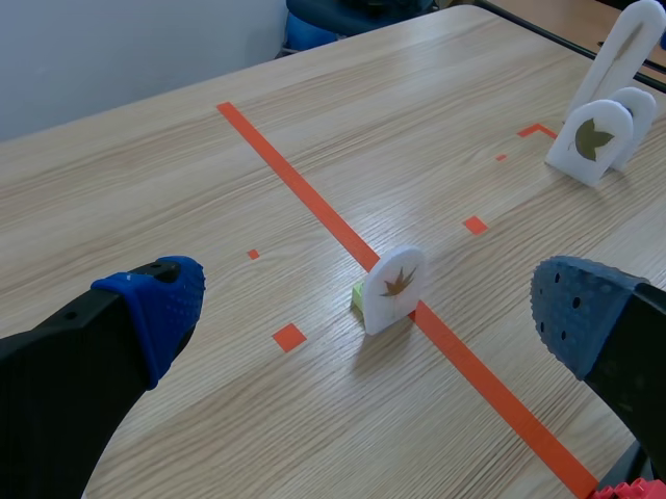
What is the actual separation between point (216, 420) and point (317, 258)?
161 mm

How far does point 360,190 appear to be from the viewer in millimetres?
436

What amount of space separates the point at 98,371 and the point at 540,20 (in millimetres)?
843

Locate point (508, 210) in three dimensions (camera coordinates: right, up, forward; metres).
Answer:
(0.180, 0.050, 0.428)

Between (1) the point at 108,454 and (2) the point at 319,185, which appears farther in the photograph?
(2) the point at 319,185

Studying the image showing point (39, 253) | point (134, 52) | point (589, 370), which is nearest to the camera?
point (589, 370)

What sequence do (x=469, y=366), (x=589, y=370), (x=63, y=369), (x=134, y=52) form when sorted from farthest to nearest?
(x=134, y=52) > (x=469, y=366) > (x=589, y=370) > (x=63, y=369)

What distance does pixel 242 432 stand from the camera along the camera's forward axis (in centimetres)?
28.6

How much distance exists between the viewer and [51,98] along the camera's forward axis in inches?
43.74

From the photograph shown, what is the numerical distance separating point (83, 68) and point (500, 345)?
4.301 ft

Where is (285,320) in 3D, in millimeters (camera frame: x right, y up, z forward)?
(-42, -52, 340)

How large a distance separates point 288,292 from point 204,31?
1.36m

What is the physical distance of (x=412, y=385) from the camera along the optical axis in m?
0.31

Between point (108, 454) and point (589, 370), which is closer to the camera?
point (589, 370)

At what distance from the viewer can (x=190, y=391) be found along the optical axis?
30.2cm

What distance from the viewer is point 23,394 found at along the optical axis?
63 millimetres

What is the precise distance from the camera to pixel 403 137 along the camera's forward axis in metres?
0.49

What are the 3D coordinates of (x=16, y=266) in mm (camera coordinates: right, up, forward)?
(-286, -8, 362)

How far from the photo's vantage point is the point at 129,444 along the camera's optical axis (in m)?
0.28

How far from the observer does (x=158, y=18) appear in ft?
4.02

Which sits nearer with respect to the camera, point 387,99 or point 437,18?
point 387,99

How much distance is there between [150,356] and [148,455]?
9.03 inches

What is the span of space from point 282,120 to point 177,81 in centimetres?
107.1
